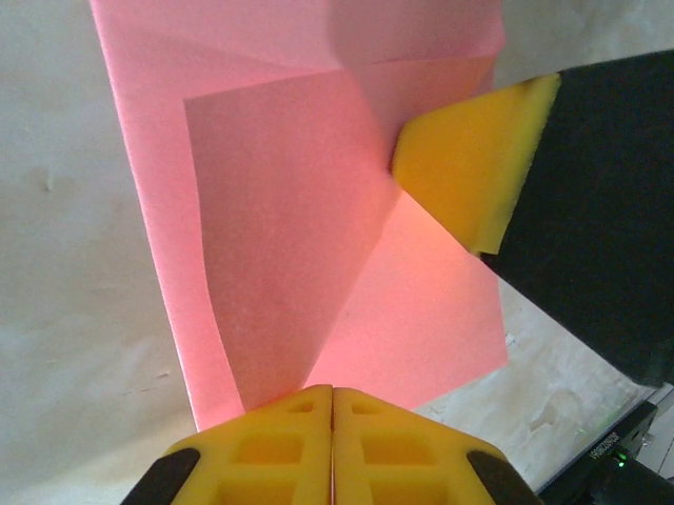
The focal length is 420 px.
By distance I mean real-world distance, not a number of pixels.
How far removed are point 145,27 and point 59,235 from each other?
0.121 ft

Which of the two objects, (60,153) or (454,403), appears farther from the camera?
(454,403)

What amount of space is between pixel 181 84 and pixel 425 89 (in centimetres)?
6.0

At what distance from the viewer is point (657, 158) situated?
62mm

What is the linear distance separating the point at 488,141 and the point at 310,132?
1.41 inches

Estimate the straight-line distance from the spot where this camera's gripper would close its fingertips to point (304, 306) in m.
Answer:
0.03

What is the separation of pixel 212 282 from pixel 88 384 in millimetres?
30

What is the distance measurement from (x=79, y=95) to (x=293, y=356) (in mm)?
73

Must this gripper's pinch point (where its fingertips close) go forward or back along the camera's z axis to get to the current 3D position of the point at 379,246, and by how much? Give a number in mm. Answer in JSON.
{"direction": "forward", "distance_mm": 17}

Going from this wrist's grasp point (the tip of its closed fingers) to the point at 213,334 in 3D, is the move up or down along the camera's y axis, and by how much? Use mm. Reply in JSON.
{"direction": "up", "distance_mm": 17}

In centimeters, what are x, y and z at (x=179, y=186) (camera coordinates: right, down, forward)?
(-2.8, -1.3, 7.7)

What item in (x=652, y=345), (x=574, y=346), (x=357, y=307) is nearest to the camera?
(x=652, y=345)

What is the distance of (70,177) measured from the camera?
0.219ft

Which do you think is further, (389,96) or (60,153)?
(389,96)

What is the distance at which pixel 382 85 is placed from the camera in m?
0.10

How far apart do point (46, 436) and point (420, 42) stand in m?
0.12

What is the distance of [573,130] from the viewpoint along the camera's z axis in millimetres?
69

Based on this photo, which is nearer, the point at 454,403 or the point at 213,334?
the point at 213,334

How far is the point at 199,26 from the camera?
0.07 m

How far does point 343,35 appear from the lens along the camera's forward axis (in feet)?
0.28

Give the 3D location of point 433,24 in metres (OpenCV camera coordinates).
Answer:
(0.025, -0.055, 0.098)

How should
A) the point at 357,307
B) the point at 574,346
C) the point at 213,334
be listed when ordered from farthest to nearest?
the point at 574,346, the point at 357,307, the point at 213,334

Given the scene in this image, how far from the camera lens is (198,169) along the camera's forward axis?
3.05 inches

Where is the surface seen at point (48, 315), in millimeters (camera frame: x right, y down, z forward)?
(-49, 10, 72)

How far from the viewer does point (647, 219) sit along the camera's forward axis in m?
0.06

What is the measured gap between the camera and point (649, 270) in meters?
0.06

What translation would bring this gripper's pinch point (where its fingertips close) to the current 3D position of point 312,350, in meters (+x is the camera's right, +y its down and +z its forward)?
(-0.006, -0.009, 0.016)
